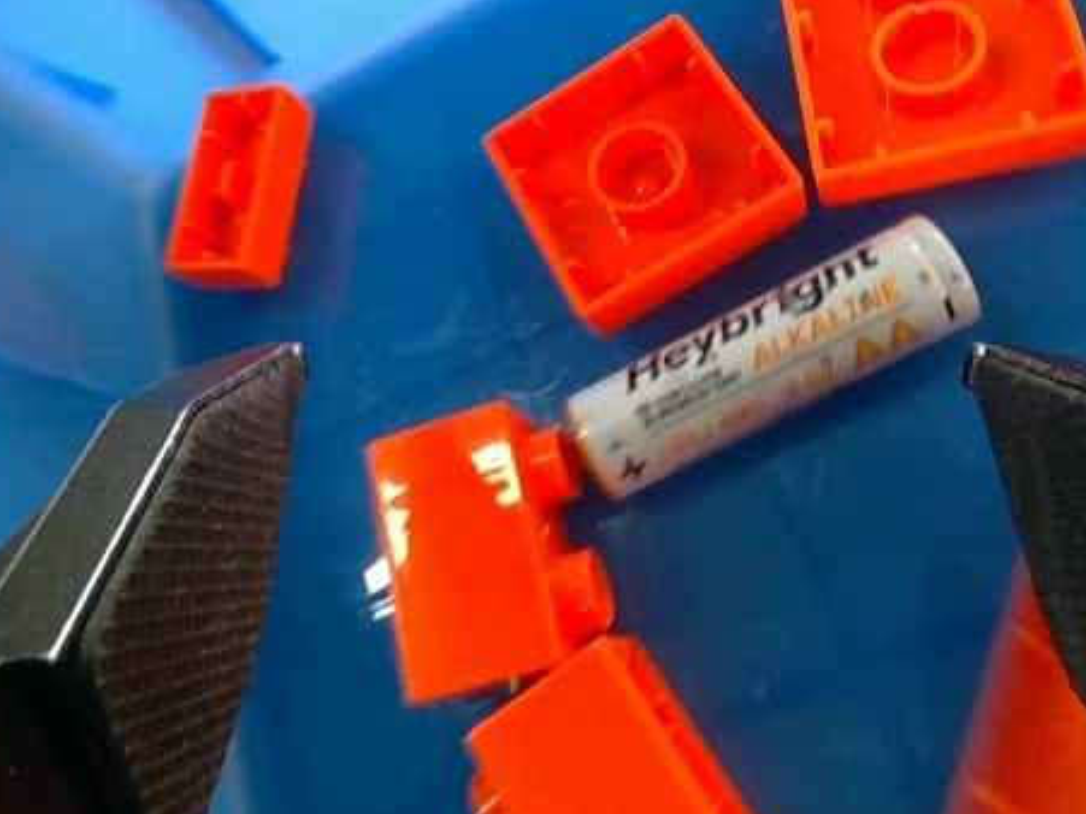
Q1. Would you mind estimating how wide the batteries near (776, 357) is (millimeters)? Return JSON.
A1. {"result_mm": 16}

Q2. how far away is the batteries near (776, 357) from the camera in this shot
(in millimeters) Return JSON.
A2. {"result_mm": 124}

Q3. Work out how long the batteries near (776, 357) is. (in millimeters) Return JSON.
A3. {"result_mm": 54}

